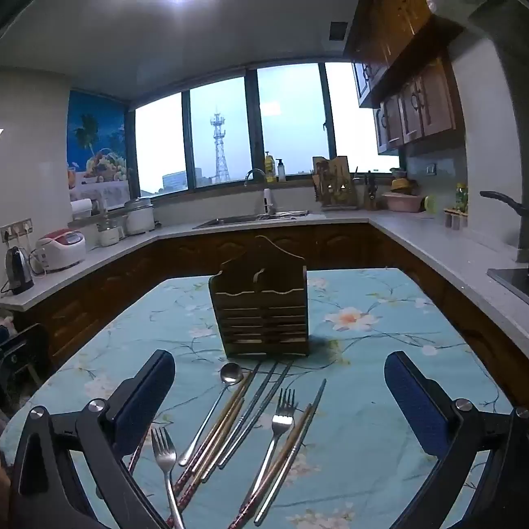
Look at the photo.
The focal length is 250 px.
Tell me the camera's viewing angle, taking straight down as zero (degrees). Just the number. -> 73
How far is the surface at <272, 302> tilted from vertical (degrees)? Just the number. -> 0
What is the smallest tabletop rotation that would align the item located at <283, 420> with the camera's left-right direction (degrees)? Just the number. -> 71
